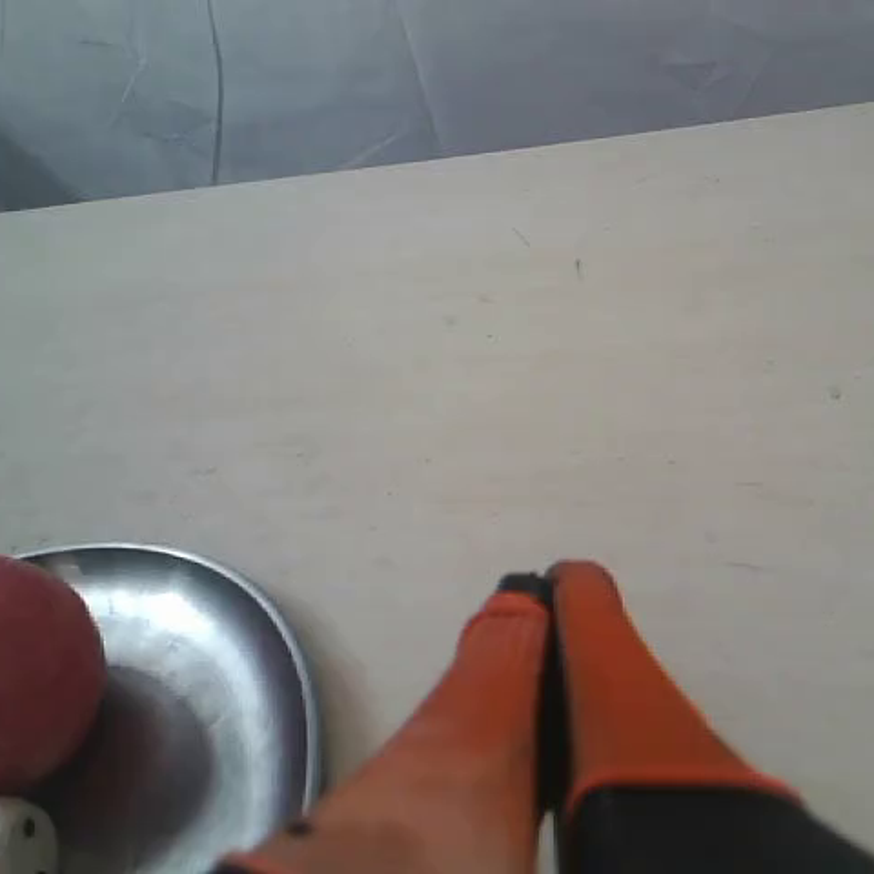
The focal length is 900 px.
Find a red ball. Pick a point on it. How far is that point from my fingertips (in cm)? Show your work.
Where the fingertips would meet: at (552, 639), depth ~ 12.0 cm
Red ball: at (22, 665), depth ~ 28.8 cm
Ahead = object depth - fingertip depth = 28.8 - 12.0 = 16.8 cm
Right of the fingertips ~ -16.9 cm
Down from the fingertips ~ 5.2 cm
Distance = sqrt(ahead**2 + right**2 + down**2) = sqrt(16.8**2 + (-16.9)**2 + 5.2**2) = 24.4 cm
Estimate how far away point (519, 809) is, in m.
0.067
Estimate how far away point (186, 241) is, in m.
0.650
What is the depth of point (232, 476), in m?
0.427
